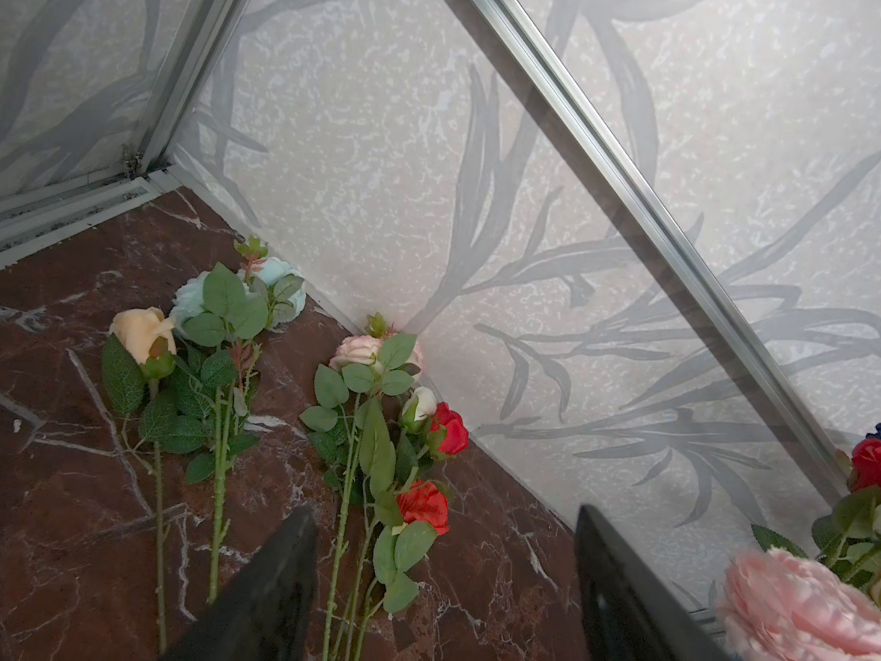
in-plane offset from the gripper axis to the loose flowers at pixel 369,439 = 3in to the left; 9in down.
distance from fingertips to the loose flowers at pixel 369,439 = 15in.
